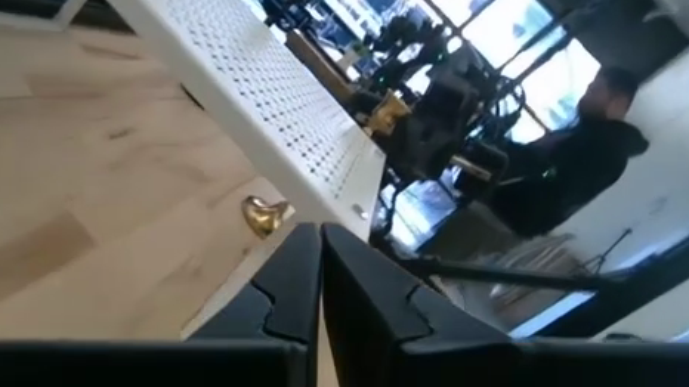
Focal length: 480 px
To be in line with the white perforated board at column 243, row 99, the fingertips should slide 2.6 cm left.
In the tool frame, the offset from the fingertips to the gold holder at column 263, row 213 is 2.8 cm left, 17.9 cm down and 39.1 cm forward.
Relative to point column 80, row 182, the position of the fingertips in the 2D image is lower.
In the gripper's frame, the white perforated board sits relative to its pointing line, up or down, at 1.0 cm up.
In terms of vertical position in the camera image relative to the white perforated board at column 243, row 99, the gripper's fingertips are further down.
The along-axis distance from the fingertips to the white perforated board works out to 11.4 cm.
